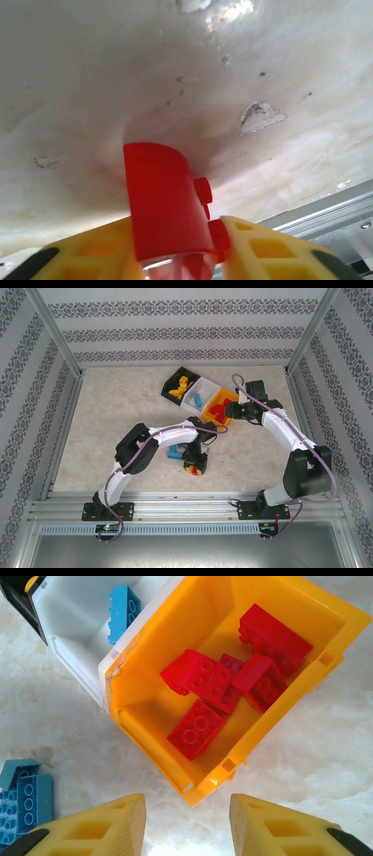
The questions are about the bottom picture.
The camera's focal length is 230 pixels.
Work out how far pixel 313,625 is from the camera's viewpoint.
[1] 14.0 in
[2] 6.6 in
2

Work out how far the orange bin located at 198,623 is from the camera's viewpoint.
[1] 83.7 in
[2] 38.3 in
[3] 17.5 in
[4] 8.0 in
4

Work out how far pixel 204,673 is from the camera's viewpoint.
[1] 11.7 in
[2] 7.5 in
2

Work out how far pixel 289,715 is from the camera's viewpoint.
[1] 2.7 in
[2] 1.5 in
[3] 4.7 in
[4] 8.3 in
4

Work out how far pixel 267,640 is from the camera's viewpoint.
[1] 12.6 in
[2] 7.4 in
2

Work out how far pixel 283,804 is from the camera's viewpoint.
[1] 8.0 in
[2] 14.4 in
1

